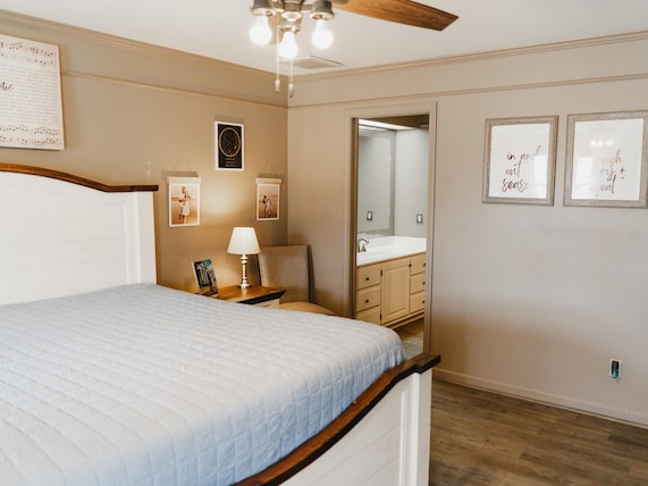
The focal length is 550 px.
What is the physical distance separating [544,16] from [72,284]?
2.96 meters

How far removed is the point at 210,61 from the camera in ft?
12.9

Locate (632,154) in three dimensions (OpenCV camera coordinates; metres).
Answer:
(1.82, -0.52, 3.21)

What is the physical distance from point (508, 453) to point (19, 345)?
96.5 inches

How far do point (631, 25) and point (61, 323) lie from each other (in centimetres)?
329

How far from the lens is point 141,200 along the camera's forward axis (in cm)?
349

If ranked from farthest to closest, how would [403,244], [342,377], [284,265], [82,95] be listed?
[403,244]
[284,265]
[82,95]
[342,377]

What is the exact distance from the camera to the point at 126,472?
1.31 metres

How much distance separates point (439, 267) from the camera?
401 cm

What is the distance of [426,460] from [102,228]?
7.36 feet

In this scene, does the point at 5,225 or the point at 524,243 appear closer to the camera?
the point at 5,225

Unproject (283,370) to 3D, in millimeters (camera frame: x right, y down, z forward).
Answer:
(-134, 419, 1813)

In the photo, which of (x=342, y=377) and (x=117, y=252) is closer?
(x=342, y=377)

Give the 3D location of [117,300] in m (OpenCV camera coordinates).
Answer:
(-1.09, 0.30, 2.93)

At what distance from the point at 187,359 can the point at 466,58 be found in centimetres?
285

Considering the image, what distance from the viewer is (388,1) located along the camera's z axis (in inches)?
78.0

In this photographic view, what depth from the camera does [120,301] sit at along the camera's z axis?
2900 millimetres

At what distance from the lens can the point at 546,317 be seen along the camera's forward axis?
3.59 meters

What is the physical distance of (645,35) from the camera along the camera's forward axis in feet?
10.2

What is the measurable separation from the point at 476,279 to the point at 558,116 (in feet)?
3.96

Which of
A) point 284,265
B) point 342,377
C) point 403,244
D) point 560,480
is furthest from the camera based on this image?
point 403,244

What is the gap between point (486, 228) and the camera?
3.78 m

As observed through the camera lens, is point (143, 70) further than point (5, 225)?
Yes
